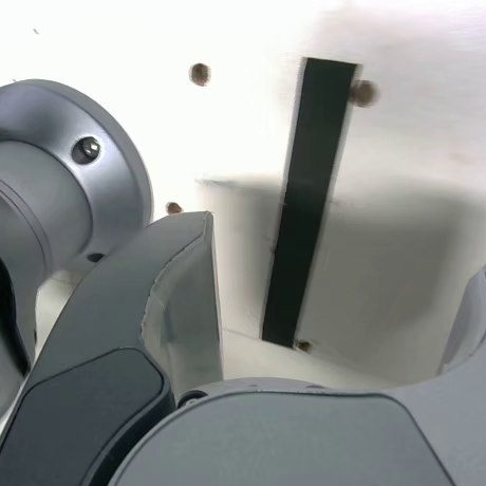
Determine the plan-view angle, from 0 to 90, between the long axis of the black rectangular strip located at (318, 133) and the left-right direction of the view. 85 degrees
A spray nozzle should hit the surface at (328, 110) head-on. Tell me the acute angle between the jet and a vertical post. 0 degrees
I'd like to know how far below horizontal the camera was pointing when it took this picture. 55 degrees
